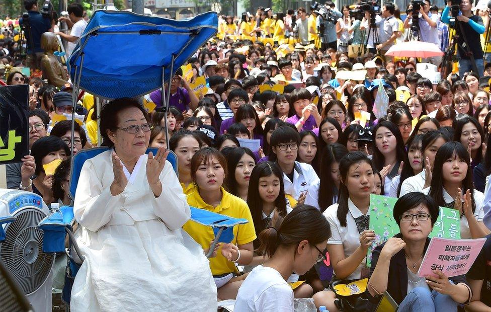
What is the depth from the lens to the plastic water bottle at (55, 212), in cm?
338.5
